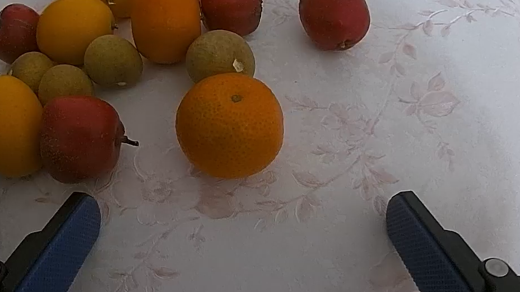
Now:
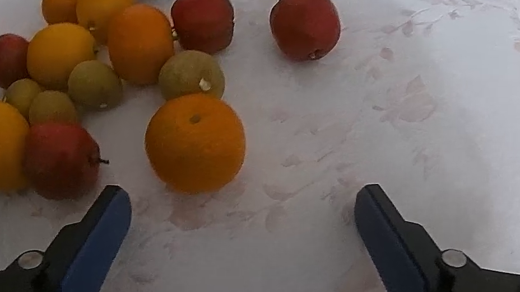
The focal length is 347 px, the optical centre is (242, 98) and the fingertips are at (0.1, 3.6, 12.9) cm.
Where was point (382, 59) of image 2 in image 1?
[405, 54]
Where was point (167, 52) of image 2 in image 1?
[194, 31]
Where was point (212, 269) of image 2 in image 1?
[242, 262]
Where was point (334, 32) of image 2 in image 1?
[364, 23]
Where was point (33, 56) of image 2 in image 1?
[44, 29]
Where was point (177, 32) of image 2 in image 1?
[203, 12]
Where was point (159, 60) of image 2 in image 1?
[186, 38]
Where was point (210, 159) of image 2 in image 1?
[250, 141]
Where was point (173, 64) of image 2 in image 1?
[205, 41]
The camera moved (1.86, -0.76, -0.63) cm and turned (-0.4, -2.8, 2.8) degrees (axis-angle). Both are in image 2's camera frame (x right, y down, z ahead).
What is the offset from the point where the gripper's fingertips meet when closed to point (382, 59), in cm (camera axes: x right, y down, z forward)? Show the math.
In image 1: (405, 54)
Lens distortion: too large to triangulate
Depth: about 16.0 cm
Right of the camera: about 6.9 cm
Down from the camera: about -1.9 cm
From the fingertips = (right, down, depth) - fingertips = (6.9, -1.9, 16.0) - (0.1, 3.6, 12.9) = (6.8, -5.5, 3.1) cm
Between the fingers? no
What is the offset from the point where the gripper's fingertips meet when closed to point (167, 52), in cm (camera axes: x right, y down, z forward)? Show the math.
In image 1: (194, 31)
Lens distortion: small
With the camera's turn undone = (194, 31) rotated by (0.4, 2.8, -2.8) degrees = (208, 31)
Disparity in x = 208 - 167 = 41 px
Pixels from centre = 208 - 242 = -34 px
Depth = (focal length * move right - pixels from centre * move ahead) / disparity = (347 * 1.86 - (-34) * (-0.63)) / 41 = (645.42 - 21.42) / 41 = 624 / 41 = 15.2 cm
Right of the camera = (x - centre x) * depth / focal length = (167 - 242) * 15.2 / 347 = -3.3 cm
Down from the camera = (y - centre y) * depth / focal length = (52 - 98) * 15.2 / 347 = -2.0 cm
From the fingertips = (right, down, depth) - fingertips = (-3.3, -2.0, 15.2) - (0.1, 3.6, 12.9) = (-3.4, -5.6, 2.3) cm
Between the fingers? no
